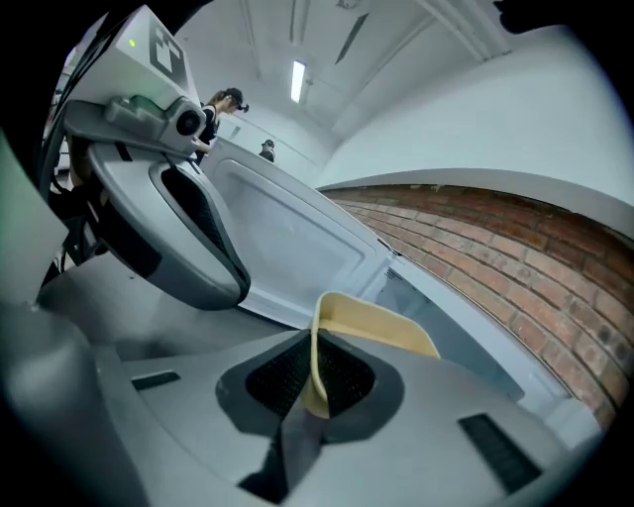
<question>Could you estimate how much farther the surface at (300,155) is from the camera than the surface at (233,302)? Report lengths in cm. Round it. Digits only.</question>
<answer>297</answer>
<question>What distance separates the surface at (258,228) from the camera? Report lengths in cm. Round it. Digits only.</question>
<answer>22</answer>
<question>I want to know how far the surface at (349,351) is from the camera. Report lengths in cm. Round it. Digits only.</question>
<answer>8</answer>
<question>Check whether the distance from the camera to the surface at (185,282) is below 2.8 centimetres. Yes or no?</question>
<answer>No</answer>
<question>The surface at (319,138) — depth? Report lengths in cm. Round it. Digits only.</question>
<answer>293</answer>
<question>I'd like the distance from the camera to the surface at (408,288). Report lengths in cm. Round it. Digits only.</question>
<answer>34</answer>
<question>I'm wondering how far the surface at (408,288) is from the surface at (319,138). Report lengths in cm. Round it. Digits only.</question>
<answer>381</answer>
